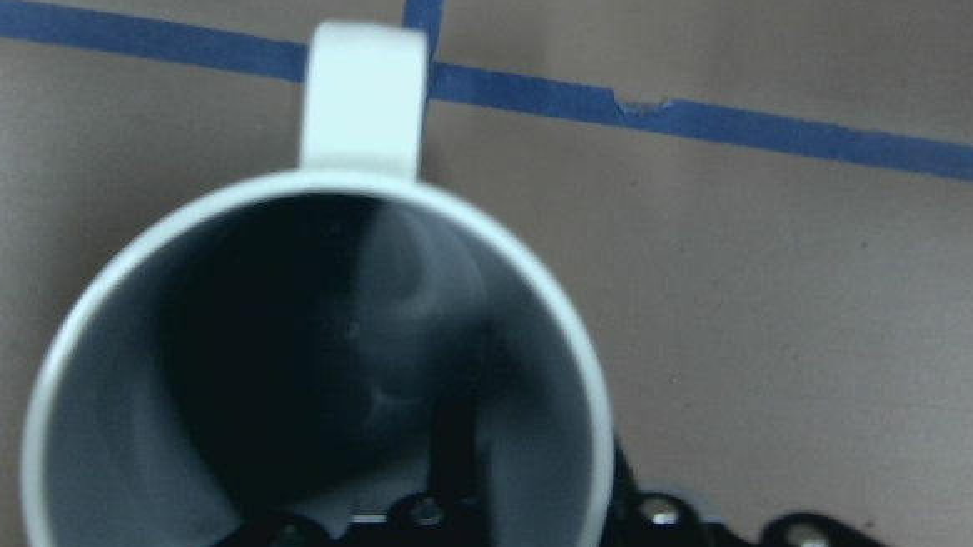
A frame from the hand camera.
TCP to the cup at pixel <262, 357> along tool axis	4 centimetres.
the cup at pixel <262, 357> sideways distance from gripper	Left by 6 centimetres.
